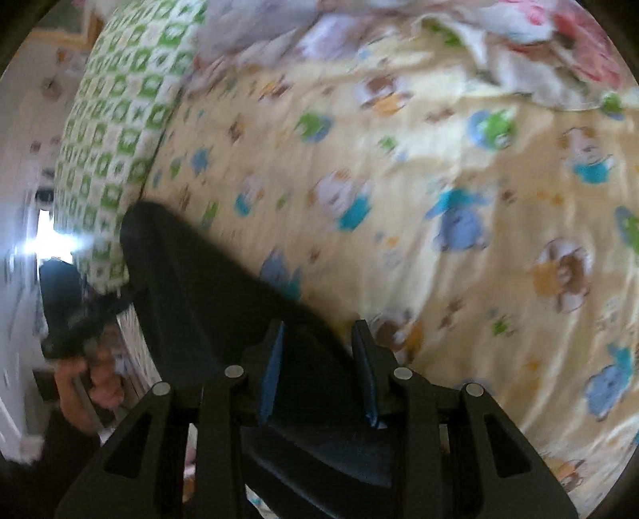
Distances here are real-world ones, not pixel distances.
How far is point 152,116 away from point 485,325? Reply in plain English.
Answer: My estimate is 0.443 m.
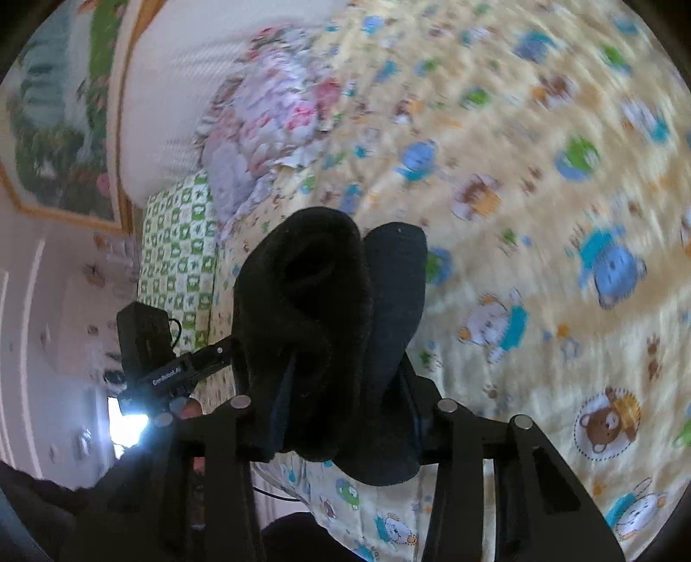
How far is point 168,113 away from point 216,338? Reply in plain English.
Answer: My estimate is 0.550 m.
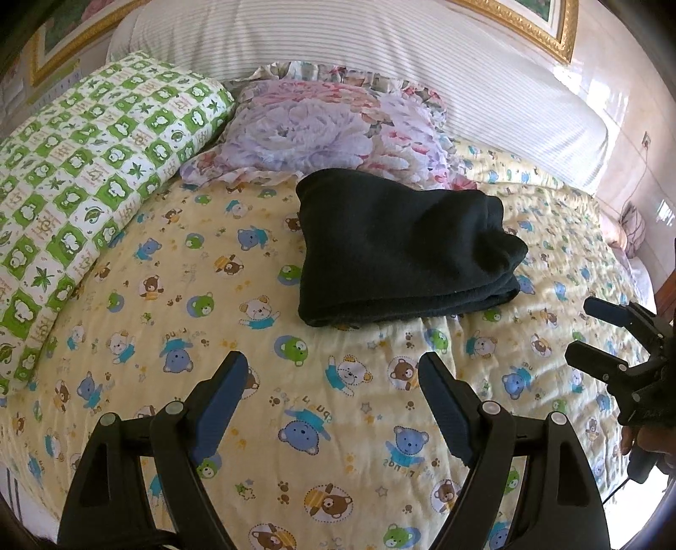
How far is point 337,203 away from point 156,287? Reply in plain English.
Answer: My estimate is 0.195 m.
